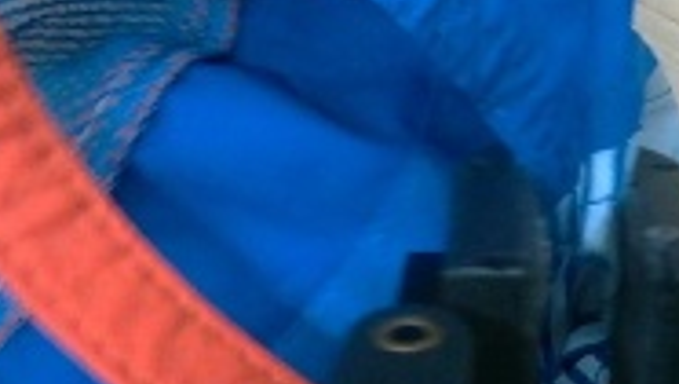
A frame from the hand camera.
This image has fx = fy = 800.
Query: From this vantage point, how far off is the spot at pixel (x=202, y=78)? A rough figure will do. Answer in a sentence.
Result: The spot at pixel (x=202, y=78) appears at a camera distance of 11 cm.
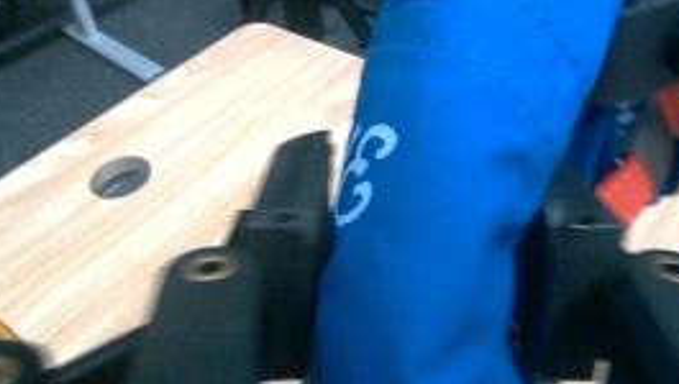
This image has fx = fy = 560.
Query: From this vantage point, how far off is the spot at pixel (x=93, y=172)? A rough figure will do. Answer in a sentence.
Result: The spot at pixel (x=93, y=172) appears at a camera distance of 48 cm.
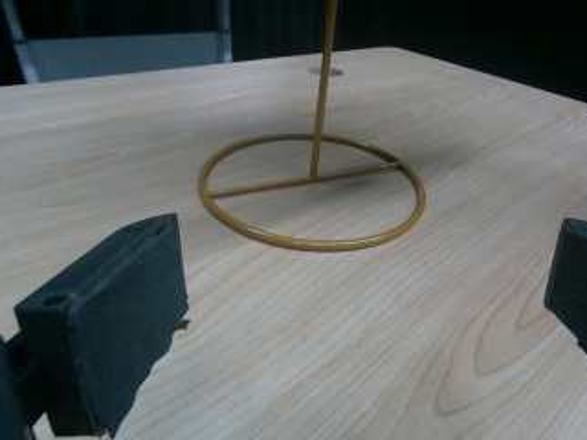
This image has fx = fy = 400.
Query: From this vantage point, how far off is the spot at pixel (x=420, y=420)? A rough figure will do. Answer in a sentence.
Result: The spot at pixel (x=420, y=420) appears at a camera distance of 14 cm.
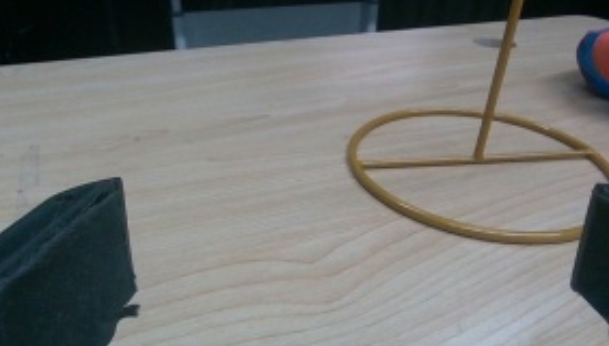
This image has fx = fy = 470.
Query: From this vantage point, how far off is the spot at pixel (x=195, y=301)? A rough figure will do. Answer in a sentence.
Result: The spot at pixel (x=195, y=301) appears at a camera distance of 19 cm.
